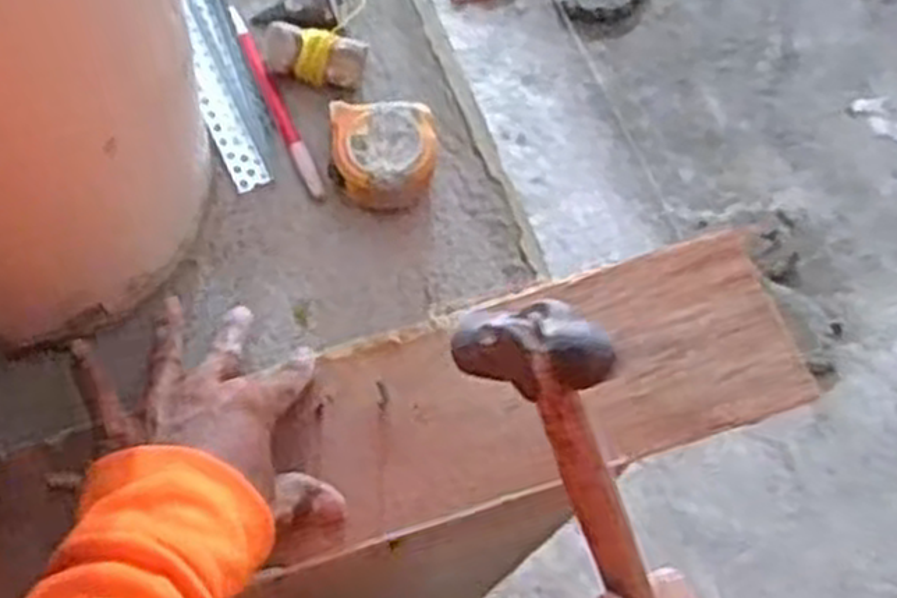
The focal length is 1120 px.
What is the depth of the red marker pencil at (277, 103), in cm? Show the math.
Edge pixels: (229, 11), (322, 200)
Physical size across the line of sight ≈ 13.1 cm
Size in the image = √((322 − 229)² + (200 − 11)²) = 211 px
Depth = focal length × physical size / size in the image = 1120 × 13.1 / 211 = 69.5 cm
